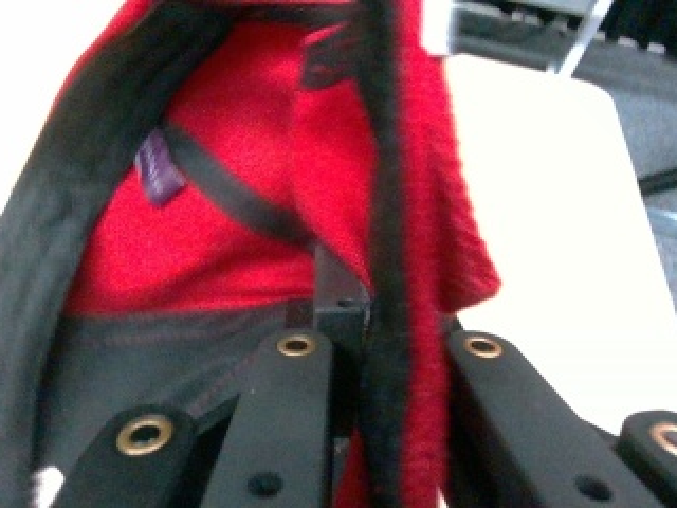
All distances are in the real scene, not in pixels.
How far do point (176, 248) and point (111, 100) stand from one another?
0.060m

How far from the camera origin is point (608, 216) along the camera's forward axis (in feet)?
0.978

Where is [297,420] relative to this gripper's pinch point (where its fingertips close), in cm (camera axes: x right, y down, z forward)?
(-0.9, 1.5, -5.4)

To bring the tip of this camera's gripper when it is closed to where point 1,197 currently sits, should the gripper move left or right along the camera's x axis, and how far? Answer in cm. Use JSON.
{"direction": "left", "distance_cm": 18.5}

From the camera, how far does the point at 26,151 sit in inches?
10.37

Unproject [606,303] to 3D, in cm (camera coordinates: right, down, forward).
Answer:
(14.4, 2.7, 25.3)

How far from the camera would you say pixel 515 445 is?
5.3 centimetres

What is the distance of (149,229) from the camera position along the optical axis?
174 mm

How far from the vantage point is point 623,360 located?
0.760 feet

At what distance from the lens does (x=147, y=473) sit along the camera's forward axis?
50 millimetres

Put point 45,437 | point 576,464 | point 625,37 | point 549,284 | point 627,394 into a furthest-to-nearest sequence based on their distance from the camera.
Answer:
1. point 625,37
2. point 549,284
3. point 627,394
4. point 45,437
5. point 576,464

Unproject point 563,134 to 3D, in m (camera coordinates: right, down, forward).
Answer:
(0.169, -0.090, 0.352)

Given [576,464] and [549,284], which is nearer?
[576,464]

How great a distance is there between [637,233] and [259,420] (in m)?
0.307

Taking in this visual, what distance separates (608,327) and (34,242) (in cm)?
26.8

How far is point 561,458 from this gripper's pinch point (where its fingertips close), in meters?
0.067

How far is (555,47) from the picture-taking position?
1785 mm

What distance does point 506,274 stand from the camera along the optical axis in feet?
0.840

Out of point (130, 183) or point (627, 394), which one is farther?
point (627, 394)

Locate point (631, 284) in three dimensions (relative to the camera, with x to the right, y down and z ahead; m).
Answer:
(0.164, 0.017, 0.265)

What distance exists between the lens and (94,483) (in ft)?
0.159

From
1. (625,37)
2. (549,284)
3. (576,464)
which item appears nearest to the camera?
(576,464)

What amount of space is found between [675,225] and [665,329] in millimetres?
1185

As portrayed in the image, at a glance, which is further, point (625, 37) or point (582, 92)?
point (625, 37)

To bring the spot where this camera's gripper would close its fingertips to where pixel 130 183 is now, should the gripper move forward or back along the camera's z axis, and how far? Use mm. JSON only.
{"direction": "forward", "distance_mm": 63}

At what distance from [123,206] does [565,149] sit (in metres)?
0.302

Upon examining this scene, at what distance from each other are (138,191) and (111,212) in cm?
1.4
